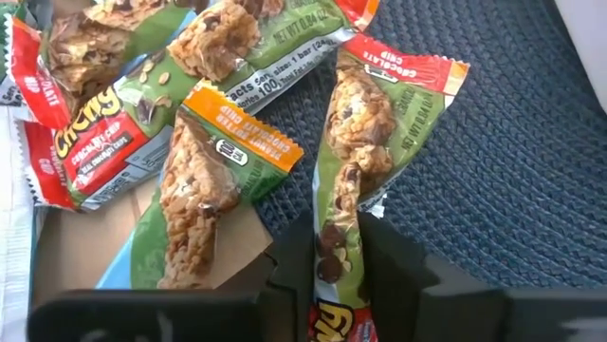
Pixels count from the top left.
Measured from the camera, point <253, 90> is one hundred six millimetres away.
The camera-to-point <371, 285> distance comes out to eighty-six millimetres.
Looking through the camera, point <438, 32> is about one hundred twenty-one millimetres away.
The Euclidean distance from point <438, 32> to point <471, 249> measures eighty-three millimetres.
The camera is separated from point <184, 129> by ninety-six millimetres.
